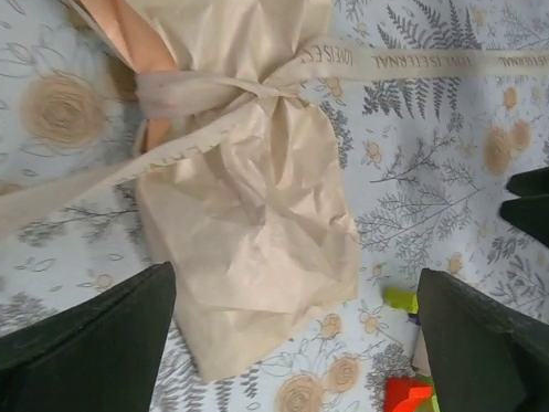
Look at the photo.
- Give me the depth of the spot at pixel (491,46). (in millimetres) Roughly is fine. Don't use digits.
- Four hundred thirty-one millimetres
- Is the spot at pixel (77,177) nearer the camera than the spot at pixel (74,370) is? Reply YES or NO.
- NO
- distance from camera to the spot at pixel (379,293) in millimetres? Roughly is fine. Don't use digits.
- Three hundred sixty-five millimetres
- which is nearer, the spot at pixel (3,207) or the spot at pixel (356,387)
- The spot at pixel (3,207)
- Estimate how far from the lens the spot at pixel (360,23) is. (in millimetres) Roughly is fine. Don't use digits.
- Three hundred fifty-six millimetres
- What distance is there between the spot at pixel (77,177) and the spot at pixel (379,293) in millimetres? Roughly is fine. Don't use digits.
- Two hundred thirty millimetres
